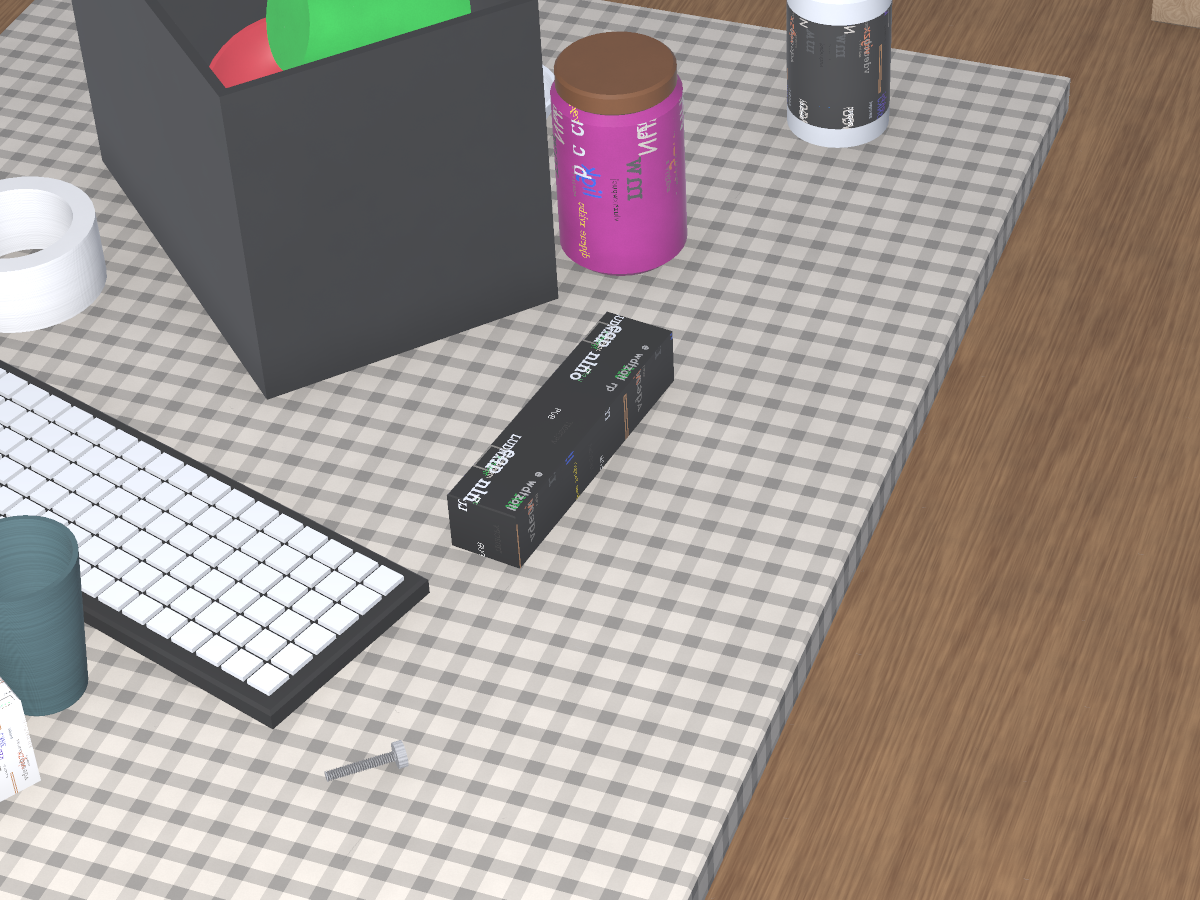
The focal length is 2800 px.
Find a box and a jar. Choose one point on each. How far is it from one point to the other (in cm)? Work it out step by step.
Box: at (560, 440), depth ≈ 161.2 cm
Jar: at (619, 153), depth ≈ 172.8 cm
Gap across the image ≈ 18.1 cm
Depth gap = 172.8 − 161.2 = 11.6 cm
Distance = √(gap across the image² + depth gap²) = √(18.1² + 11.6²) = 21.5 cm
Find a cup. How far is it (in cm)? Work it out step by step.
Location: (42, 616)
Opposite edges: (43, 715), (44, 517)
Size in pixels = √((44 − 43)² + (715 − 517)²) = 198 px
Real size ≈ 10.8 cm
Distance = focal length × real size ÷ size in pixels = 2800 × 10.8 ÷ 198 = 152.7 cm
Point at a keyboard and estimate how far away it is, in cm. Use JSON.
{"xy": [195, 556], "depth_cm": 158.8}
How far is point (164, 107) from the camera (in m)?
1.70
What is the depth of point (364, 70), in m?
1.61
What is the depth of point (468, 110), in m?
1.66
